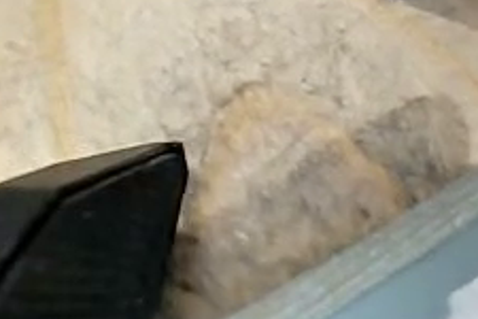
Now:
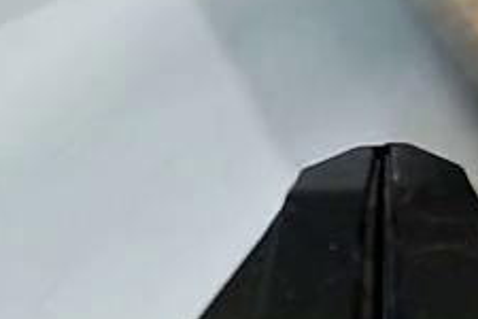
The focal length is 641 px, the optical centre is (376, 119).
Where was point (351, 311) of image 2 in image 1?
on the gripper
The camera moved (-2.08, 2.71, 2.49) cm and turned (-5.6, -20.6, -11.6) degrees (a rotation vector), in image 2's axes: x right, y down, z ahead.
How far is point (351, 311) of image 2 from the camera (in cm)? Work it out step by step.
In image 1: it moves with the camera, so can't triangulate
Estimated depth ≈ 6.2 cm
